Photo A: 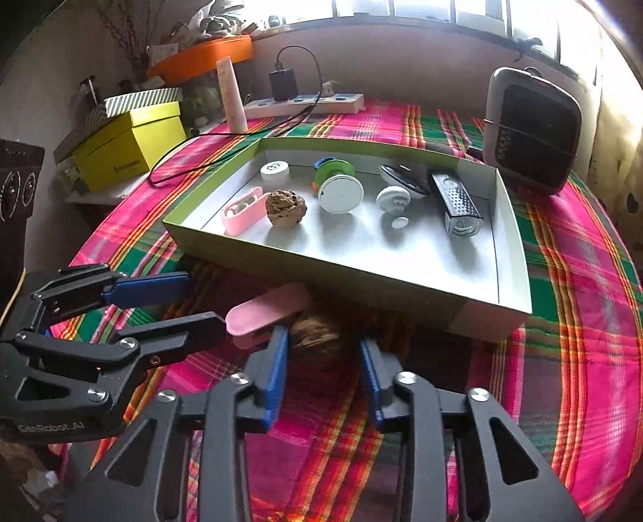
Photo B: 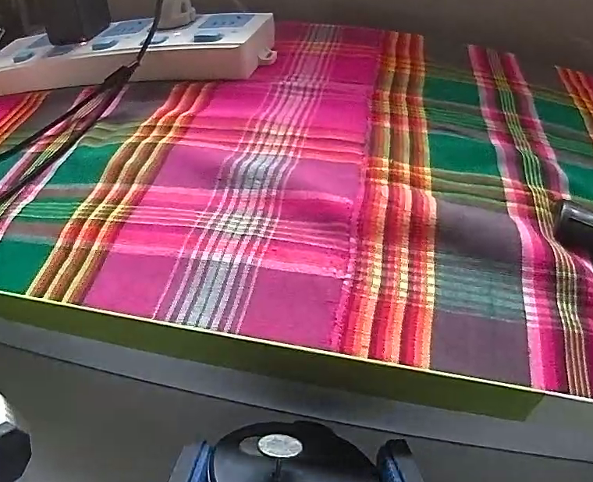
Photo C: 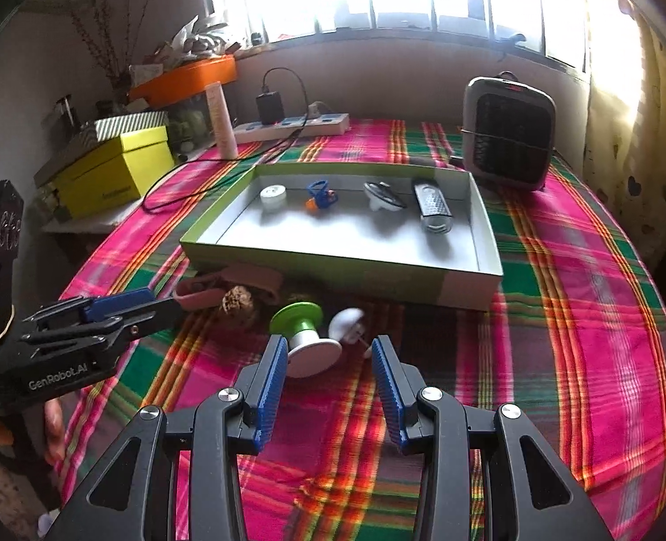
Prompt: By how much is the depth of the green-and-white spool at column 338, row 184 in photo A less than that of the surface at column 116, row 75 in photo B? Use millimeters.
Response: 110 mm

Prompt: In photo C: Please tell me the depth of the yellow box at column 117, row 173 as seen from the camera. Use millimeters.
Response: 350 mm

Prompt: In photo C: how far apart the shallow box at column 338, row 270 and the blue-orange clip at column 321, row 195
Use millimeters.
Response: 112 mm

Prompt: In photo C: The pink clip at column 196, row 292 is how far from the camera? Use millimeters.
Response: 183 mm

